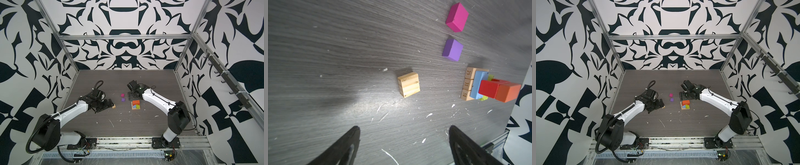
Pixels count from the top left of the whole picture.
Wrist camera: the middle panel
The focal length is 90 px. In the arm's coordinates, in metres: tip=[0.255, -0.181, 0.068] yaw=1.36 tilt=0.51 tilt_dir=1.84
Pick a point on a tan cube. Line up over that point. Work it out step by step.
Tan cube: at (408, 84)
Where the gripper would land: (385, 104)
Error right in the picture ≈ 0.033 m
Error up in the picture ≈ 0.032 m
Picture right, in the arm's axes = (cos(yaw), sin(yaw)) = (cos(1.36), sin(1.36)) = (0.209, 0.978)
Picture up, in the arm's axes = (-sin(yaw), cos(yaw)) = (-0.978, 0.209)
Move = error right × picture right + error up × picture up = 0.033 × (0.209, 0.978) + 0.032 × (-0.978, 0.209) = (-0.024, 0.039) m
New position = tip + move = (0.255, -0.181) + (-0.024, 0.039) = (0.231, -0.142) m
Distance to move = √((-0.024)² + 0.039²) = 0.046 m
Lined up before moving (within 0.02 m)? 0.046 ≥ 0.02, so no
